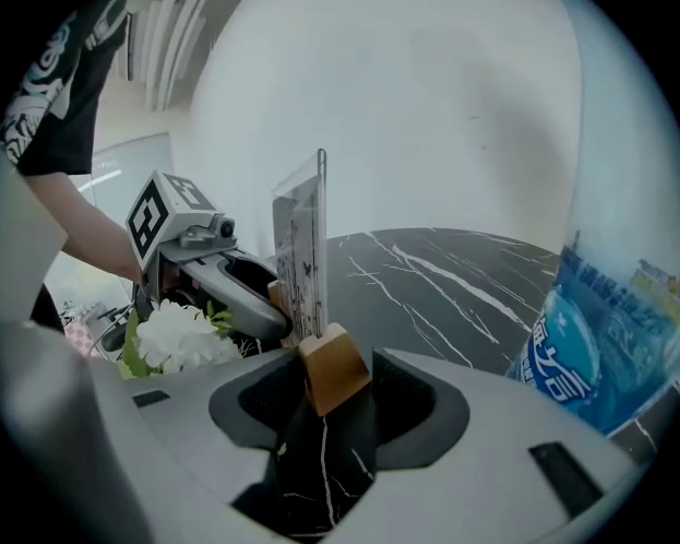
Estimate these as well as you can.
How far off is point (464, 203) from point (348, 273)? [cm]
about 36.3 cm

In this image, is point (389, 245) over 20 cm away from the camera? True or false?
true

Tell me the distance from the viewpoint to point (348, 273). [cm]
about 27.8 cm

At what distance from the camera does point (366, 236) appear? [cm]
about 49.1 cm

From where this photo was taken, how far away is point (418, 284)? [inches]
about 8.0 in

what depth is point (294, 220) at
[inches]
about 4.1 in

